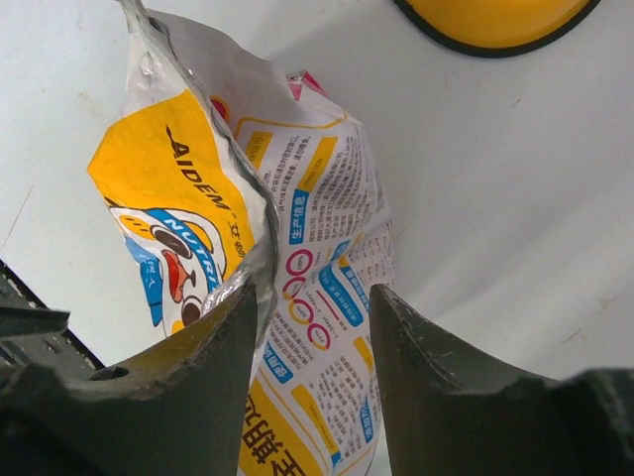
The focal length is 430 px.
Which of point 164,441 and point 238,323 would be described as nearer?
point 164,441

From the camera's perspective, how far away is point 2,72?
0.364 meters

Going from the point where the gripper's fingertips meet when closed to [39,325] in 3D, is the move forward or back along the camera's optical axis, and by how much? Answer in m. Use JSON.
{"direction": "back", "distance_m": 0.058}

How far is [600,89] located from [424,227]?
7.91 inches

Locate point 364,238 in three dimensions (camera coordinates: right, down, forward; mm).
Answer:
(32, 0, 294)

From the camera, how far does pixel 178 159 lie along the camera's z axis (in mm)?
165

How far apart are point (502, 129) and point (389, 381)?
35.0 centimetres

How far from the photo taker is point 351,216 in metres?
0.259

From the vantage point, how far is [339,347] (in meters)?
0.263

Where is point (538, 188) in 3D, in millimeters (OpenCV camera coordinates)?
(209, -46, 403)

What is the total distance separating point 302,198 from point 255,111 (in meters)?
0.060

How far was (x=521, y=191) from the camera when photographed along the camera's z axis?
40.3 cm

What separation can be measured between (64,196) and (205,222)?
274 mm

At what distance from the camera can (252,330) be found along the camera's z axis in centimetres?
13.5

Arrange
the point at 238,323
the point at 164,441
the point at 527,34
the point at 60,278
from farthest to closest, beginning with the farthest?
the point at 60,278 > the point at 527,34 > the point at 238,323 > the point at 164,441

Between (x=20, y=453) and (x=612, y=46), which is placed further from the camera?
(x=612, y=46)

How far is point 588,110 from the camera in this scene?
0.390 m

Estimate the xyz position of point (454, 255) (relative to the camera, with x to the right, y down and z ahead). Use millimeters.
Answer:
(133, 17, 414)

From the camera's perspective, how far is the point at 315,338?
25.4 centimetres

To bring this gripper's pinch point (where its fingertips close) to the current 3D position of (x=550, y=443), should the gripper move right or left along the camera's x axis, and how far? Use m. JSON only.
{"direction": "right", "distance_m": 0.024}

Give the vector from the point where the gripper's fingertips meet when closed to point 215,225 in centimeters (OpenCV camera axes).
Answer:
(-4.1, -2.3, 3.4)

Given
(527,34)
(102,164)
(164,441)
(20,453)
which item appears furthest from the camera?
(527,34)

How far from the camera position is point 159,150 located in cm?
17.0

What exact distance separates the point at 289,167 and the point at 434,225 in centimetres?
23.3

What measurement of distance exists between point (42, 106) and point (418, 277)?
0.378 meters

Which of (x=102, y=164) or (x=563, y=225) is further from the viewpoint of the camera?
(x=563, y=225)

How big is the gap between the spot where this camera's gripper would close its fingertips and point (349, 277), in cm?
15.1
